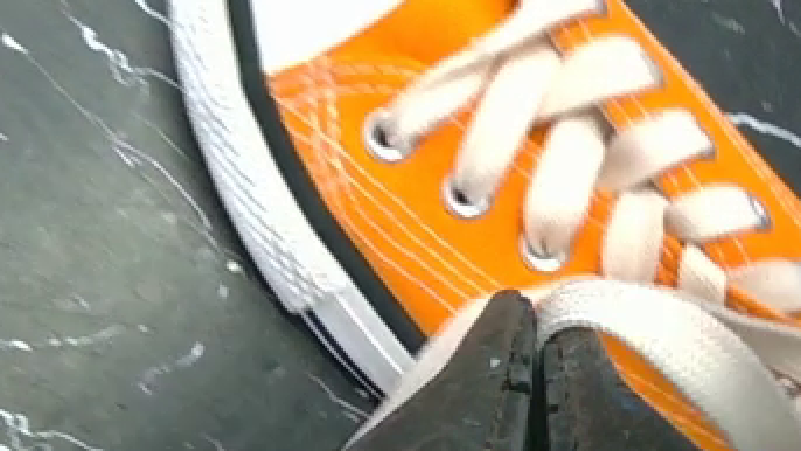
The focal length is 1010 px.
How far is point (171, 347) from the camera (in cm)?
19.1
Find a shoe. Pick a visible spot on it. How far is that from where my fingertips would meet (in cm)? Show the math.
Where the fingertips would meet: pixel (535, 317), depth: about 14.9 cm
Shoe: pixel (470, 146), depth: about 17.8 cm
Ahead = object depth - fingertip depth = 17.8 - 14.9 = 2.9 cm
Right of the fingertips: about -1.2 cm
Down from the fingertips: about -2.7 cm
Straight-line distance = sqrt(ahead^2 + right^2 + down^2) = sqrt(2.9^2 + (-1.2)^2 + (-2.7)^2) = 4.1 cm
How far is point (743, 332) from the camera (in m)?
0.171
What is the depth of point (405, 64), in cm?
17.8
